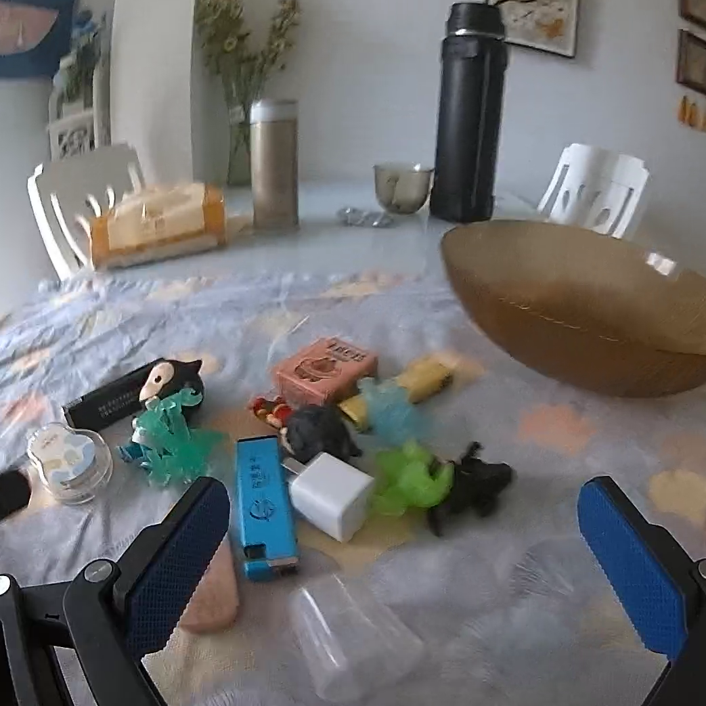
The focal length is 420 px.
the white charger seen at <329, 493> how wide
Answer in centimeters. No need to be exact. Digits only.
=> 4
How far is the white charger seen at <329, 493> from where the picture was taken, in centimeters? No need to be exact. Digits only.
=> 17
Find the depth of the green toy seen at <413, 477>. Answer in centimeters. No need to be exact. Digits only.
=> 17
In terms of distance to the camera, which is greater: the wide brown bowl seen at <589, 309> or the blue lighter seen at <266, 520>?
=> wide brown bowl
